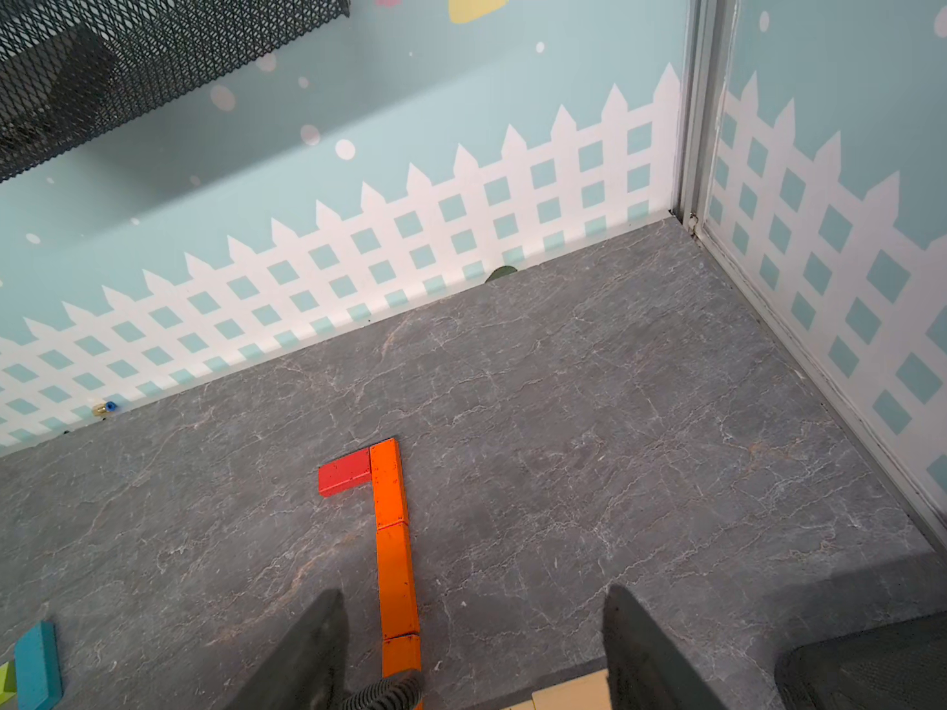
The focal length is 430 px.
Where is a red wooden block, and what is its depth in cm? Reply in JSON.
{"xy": [345, 472], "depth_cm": 47.6}
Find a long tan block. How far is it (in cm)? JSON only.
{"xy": [573, 706], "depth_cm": 31.1}
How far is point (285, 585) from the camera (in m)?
0.437
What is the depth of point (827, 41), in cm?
33.0
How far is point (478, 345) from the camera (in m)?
0.545
